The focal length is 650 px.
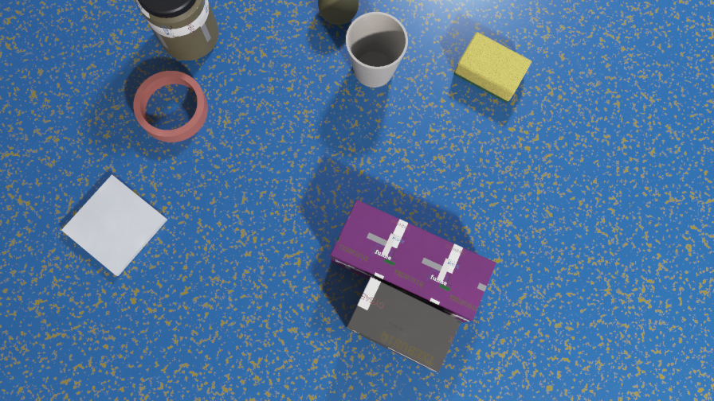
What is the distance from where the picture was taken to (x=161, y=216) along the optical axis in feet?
2.787

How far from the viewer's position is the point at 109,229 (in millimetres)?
844

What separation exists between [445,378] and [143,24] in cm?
63.6

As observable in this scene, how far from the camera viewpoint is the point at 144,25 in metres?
0.919

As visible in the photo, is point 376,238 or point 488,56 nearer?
point 376,238

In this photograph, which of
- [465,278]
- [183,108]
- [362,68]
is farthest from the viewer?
[183,108]

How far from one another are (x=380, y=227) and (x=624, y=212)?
1.114 ft

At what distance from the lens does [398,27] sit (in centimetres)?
83.7

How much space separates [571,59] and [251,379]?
2.025ft

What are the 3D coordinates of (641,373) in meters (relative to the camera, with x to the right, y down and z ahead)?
(0.360, 0.220, 0.826)

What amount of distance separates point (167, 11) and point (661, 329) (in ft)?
2.414

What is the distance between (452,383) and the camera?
819 millimetres

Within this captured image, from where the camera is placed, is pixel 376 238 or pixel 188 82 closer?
pixel 376 238

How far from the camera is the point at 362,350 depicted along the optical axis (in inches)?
32.49

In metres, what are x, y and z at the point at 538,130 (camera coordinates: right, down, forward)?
(0.250, -0.097, 0.896)

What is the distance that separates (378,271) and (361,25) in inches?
12.65

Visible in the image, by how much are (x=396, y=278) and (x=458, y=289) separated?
0.075 meters

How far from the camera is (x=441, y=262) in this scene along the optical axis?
0.786 metres

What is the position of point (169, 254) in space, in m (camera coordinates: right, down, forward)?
(-0.244, 0.070, 0.848)

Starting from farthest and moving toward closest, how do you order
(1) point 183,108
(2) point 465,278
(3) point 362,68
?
1. (1) point 183,108
2. (3) point 362,68
3. (2) point 465,278

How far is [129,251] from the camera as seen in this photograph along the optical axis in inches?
33.00

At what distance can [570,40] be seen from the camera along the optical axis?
0.927 metres

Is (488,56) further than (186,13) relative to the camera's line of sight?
Yes
